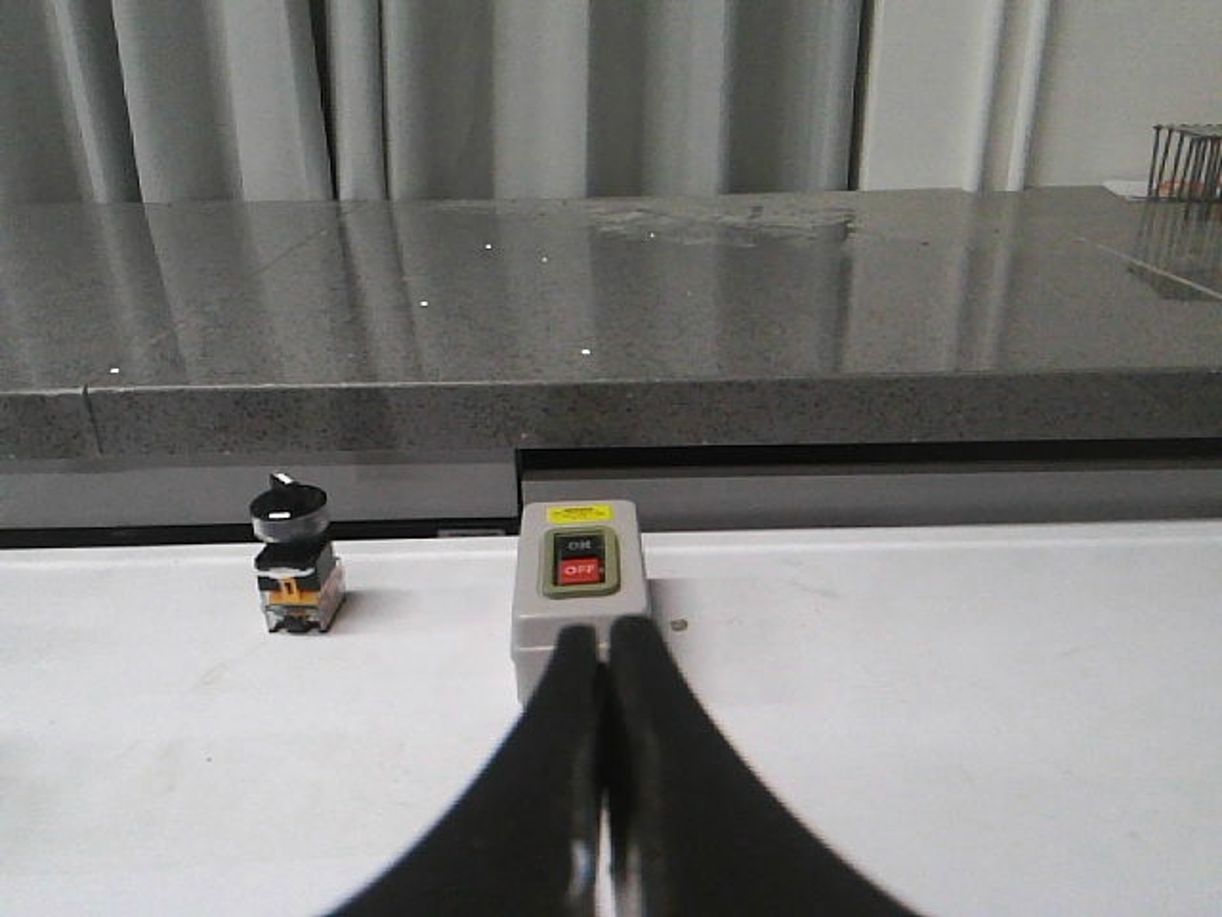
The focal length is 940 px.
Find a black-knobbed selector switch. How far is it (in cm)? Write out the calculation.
Pixel: (293, 554)
Edges: (288, 476), (306, 632)
Size in pixels = √((306 − 288)² + (632 − 476)²) = 157 px
Real size ≈ 7.7 cm
Distance from the camera = focal length × real size ÷ size in pixels = 940 × 7.7 ÷ 157 = 46.1 cm
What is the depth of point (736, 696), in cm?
40.5
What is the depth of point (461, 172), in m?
1.09
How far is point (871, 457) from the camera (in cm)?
53.4
